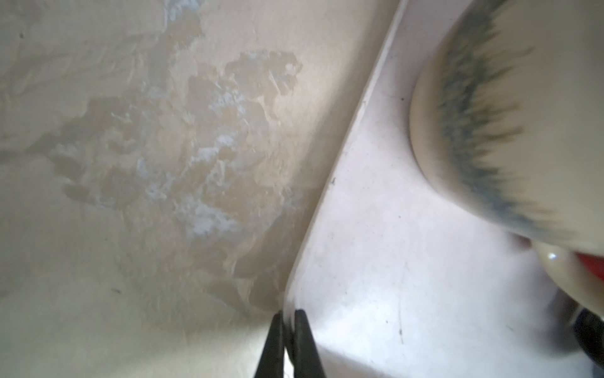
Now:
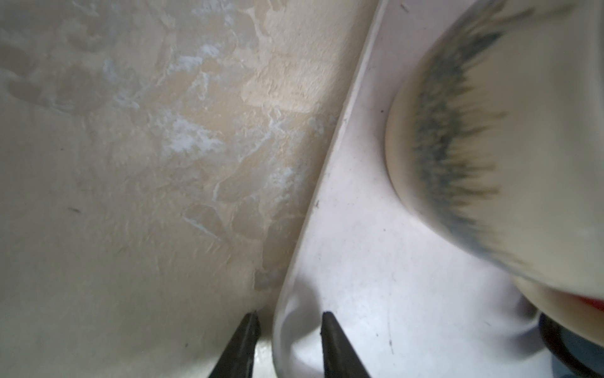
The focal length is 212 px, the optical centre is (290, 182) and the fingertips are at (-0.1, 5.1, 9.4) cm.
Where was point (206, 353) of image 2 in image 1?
out of view
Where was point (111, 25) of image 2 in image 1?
[142, 129]
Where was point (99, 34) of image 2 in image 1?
[133, 137]
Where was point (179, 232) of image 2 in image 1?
[203, 306]
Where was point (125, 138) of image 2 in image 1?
[155, 225]
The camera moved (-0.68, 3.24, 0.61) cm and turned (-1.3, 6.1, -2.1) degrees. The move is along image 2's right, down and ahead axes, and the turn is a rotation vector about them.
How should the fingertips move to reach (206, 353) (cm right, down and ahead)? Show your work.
Match in image 1: out of view, so can't triangulate
Depth by eye ≈ 9.3 cm
Right of the camera ≈ -3.7 cm
Down from the camera ≈ 7.1 cm
From the fingertips = (right, down, depth) - fingertips = (-3.7, 7.1, 9.3) - (-0.1, 5.1, 9.4) = (-3.6, 2.0, -0.1) cm
Between the fingers? maybe
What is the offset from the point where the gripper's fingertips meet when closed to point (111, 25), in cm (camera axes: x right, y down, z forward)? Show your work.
Match in image 1: (142, 129)
Lens distortion: small
Corrected for the turn = (142, 129) rotated by (1.3, -6.1, 2.1) degrees = (107, 113)
Parallax in y = 113 - 25 = 88 px
Pixels from centre = 113 - 182 = -69 px
Depth = (focal length * move down - pixels from centre * move ahead) / parallax = (212 * 3.24 - (-69) * 0.61) / 88 = (686.88 - (-42.09)) / 88 = 728.97 / 88 = 8.3 cm
Right of the camera ≈ -7.0 cm
Down from the camera ≈ -5.8 cm
From the fingertips = (right, down, depth) - fingertips = (-7.0, -5.8, 8.3) - (-0.1, 5.1, 9.4) = (-6.9, -10.9, -1.1) cm
Between the fingers? no
